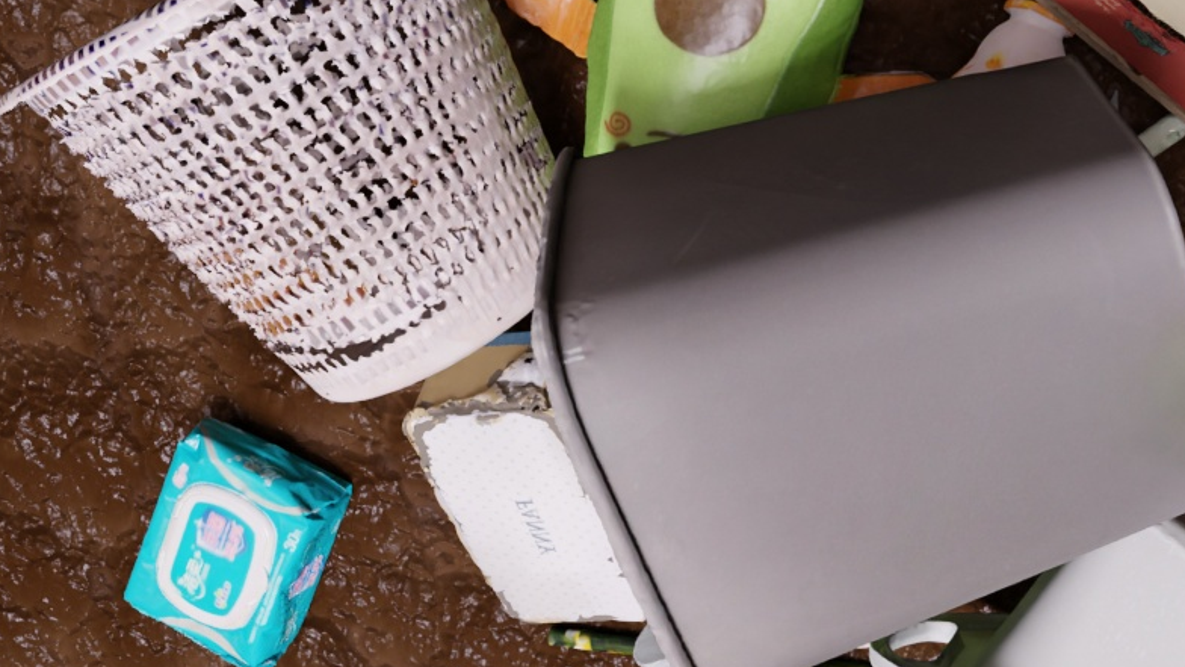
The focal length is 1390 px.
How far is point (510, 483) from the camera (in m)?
0.67
